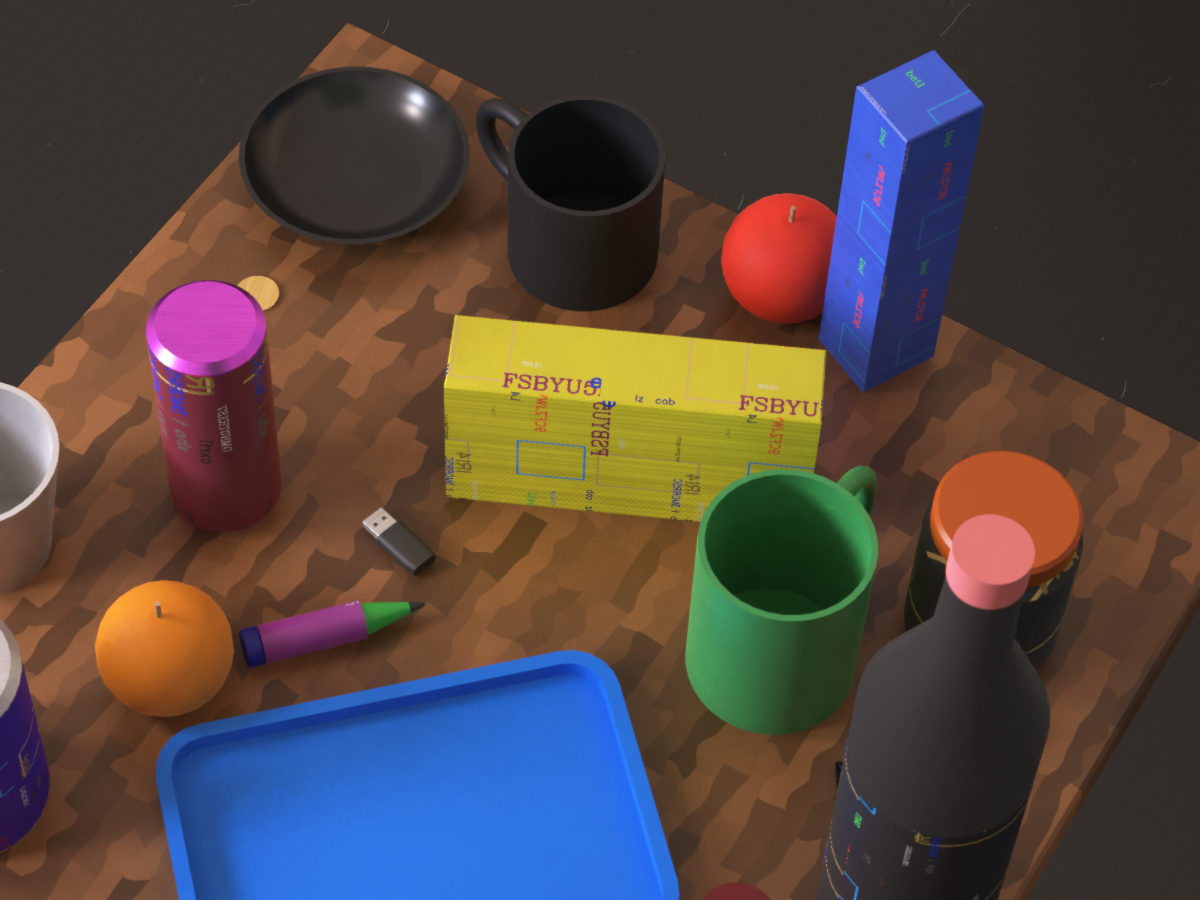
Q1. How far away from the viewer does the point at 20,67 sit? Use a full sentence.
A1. Seen from the camera, the point at 20,67 lies at a depth of 8.2 feet.

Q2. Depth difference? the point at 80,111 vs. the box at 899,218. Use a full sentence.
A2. Relative to the camera, the point at 80,111 is deeper than the box at 899,218 by 3.5 feet.

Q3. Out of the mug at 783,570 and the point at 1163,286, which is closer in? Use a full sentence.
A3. Comparing how far the mug at 783,570 and the point at 1163,286 are from the camera, the nearer is the mug at 783,570.

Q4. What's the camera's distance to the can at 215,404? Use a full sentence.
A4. The camera sees the can at 215,404 at a depth of 4.5 feet.

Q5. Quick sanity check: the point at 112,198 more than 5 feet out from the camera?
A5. yes

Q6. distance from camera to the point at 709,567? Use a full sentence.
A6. From where the picture was taken, the point at 709,567 is about 4.4 feet away.

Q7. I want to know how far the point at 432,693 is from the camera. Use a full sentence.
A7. The camera's distance to the point at 432,693 comes out to 4.6 feet.

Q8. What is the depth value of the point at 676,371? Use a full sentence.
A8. The point at 676,371 has a depth from the camera of 4.6 feet.

